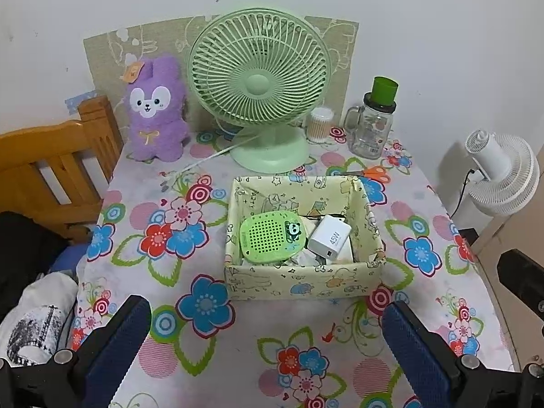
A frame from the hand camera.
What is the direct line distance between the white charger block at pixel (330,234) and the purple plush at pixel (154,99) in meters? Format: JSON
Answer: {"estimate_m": 0.426}
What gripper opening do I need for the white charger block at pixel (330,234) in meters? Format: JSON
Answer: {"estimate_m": 0.047}
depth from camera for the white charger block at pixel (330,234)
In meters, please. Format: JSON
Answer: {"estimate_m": 0.401}
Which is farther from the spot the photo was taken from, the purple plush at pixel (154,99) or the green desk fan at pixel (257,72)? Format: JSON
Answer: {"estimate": "purple plush"}
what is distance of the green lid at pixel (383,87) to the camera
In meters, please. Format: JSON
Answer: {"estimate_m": 0.478}
